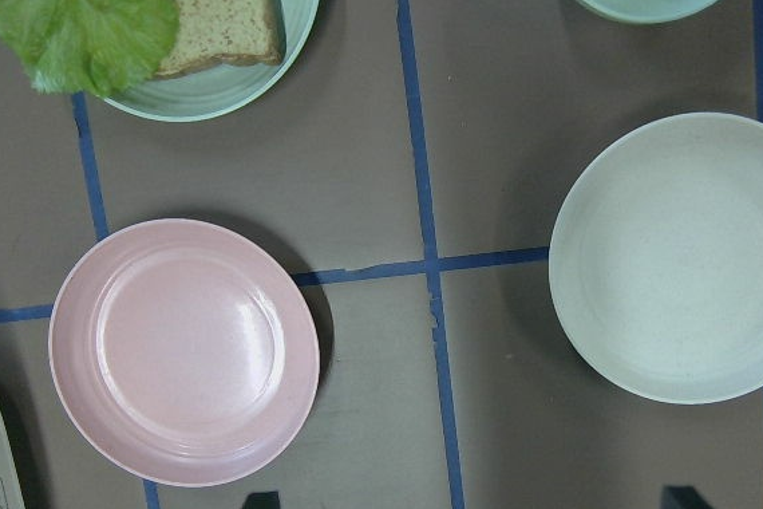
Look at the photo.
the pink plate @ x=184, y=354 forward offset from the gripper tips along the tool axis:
316 millimeters
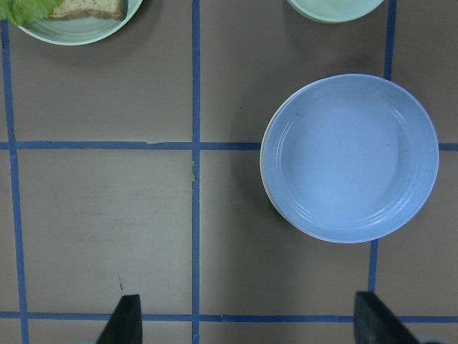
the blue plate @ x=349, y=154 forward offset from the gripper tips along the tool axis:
297 millimeters
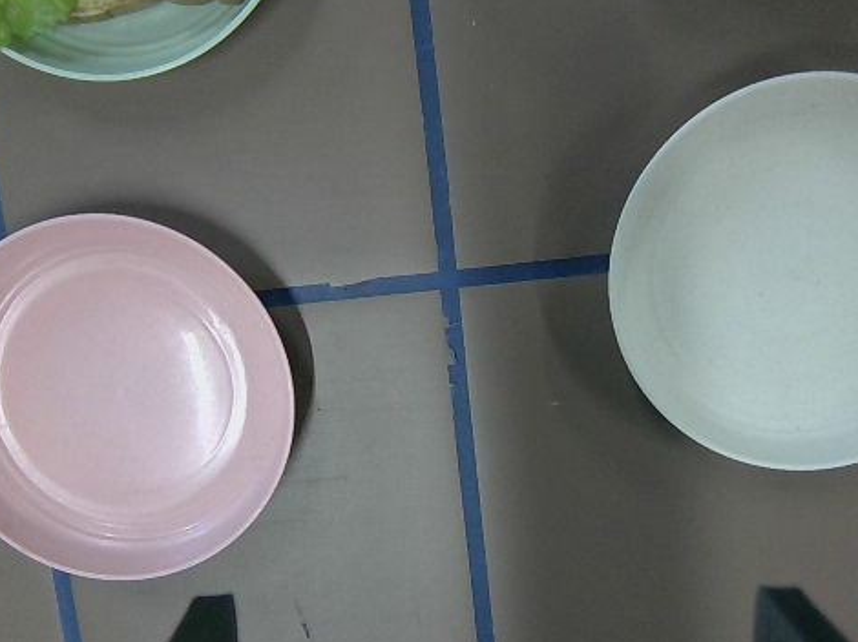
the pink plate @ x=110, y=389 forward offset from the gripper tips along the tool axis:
315 millimeters
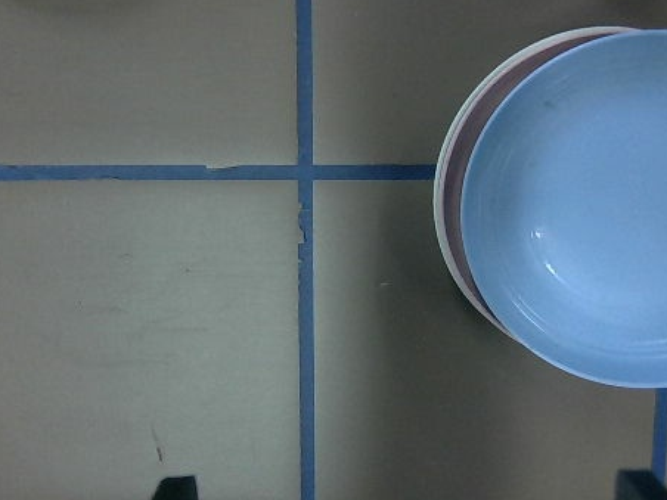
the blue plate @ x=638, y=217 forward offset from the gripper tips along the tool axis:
255 millimeters
